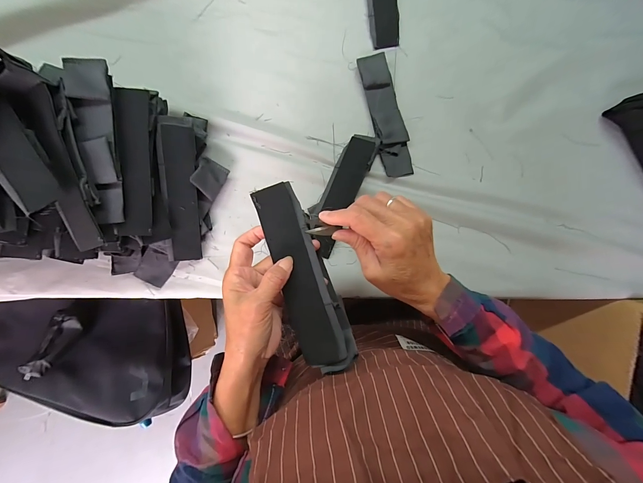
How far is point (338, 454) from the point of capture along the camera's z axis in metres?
0.170

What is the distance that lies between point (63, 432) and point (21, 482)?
0.663 ft

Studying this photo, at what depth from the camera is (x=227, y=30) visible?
46.7 centimetres

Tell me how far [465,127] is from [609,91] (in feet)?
0.739

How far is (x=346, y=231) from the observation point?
0.267 meters

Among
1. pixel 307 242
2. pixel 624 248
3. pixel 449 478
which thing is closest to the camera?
pixel 449 478

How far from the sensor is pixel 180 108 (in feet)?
1.386

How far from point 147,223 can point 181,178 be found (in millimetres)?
77

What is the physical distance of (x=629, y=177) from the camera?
41.1 centimetres

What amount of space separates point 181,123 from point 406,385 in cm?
41.4

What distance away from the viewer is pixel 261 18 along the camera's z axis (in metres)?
0.466

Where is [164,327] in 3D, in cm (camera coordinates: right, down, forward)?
(-42.5, 23.3, 73.9)

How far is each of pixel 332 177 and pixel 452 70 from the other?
267 mm

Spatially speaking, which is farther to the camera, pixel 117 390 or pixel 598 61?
pixel 117 390

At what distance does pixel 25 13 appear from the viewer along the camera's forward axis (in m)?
0.449

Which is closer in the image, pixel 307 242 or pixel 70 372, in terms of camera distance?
pixel 307 242

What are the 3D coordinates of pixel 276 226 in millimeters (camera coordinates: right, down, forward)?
(-47, -16, 282)

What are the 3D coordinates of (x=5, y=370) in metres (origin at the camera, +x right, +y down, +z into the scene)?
(-0.795, 0.324, 0.686)

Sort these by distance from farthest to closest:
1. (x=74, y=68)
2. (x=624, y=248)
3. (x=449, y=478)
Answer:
(x=624, y=248) → (x=74, y=68) → (x=449, y=478)

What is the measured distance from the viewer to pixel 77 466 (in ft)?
3.687

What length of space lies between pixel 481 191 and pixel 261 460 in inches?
17.06

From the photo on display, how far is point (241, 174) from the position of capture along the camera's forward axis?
16.87 inches

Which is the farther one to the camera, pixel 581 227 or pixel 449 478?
pixel 581 227
